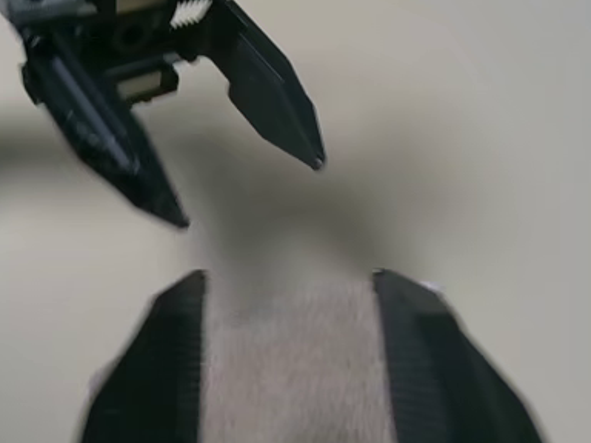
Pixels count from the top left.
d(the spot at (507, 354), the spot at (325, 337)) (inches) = 3
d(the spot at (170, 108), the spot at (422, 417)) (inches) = 12
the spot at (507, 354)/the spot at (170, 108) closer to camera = spot at (507, 354)
